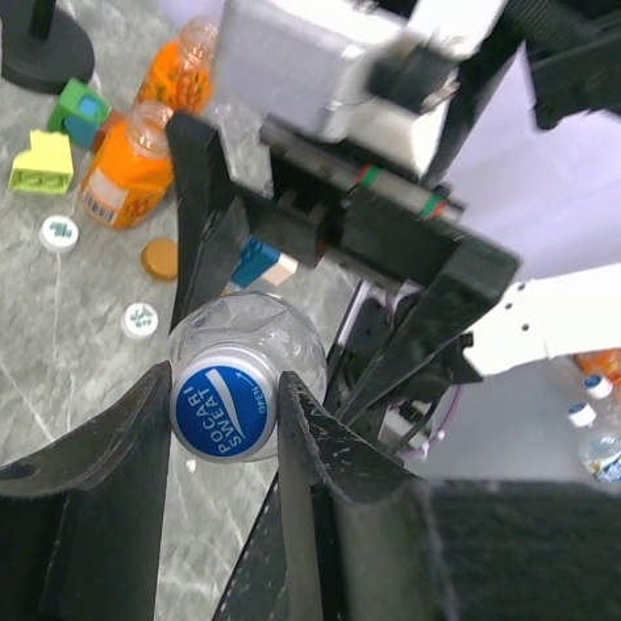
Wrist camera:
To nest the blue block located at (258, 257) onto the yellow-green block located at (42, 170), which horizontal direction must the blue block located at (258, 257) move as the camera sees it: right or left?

Left

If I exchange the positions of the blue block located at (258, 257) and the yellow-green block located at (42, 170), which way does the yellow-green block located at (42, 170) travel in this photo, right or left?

Right

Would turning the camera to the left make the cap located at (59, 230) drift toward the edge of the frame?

No

